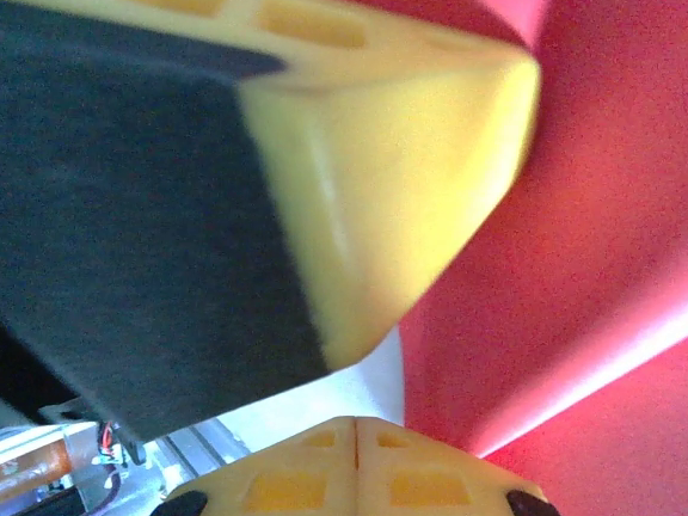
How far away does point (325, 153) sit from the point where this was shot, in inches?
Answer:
Looks like 1.4 inches.
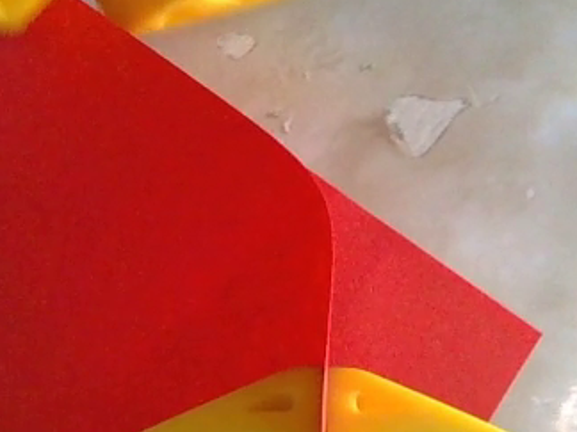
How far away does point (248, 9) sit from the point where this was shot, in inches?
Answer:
Looks like 6.0 inches.
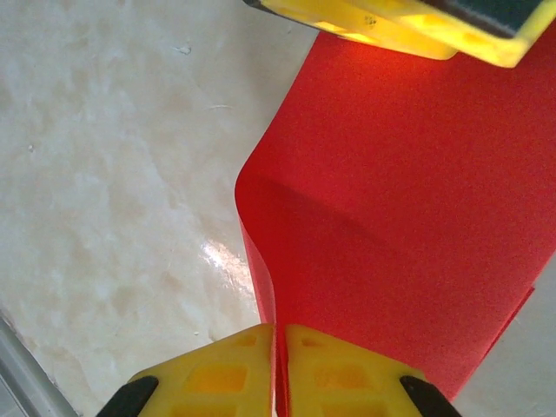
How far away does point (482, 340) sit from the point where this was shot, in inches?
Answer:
Looks like 4.0 inches.
